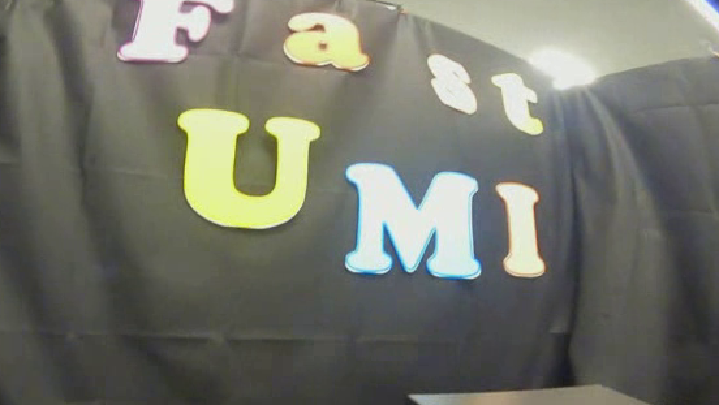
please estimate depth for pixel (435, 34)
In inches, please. approx. 53.0 in
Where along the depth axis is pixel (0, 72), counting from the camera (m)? approx. 0.658 m
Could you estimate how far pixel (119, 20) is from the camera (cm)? approx. 89.4 cm
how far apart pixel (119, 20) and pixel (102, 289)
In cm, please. approx. 79.6 cm
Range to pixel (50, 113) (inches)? approx. 28.0 in
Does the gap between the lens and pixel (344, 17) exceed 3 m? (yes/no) no
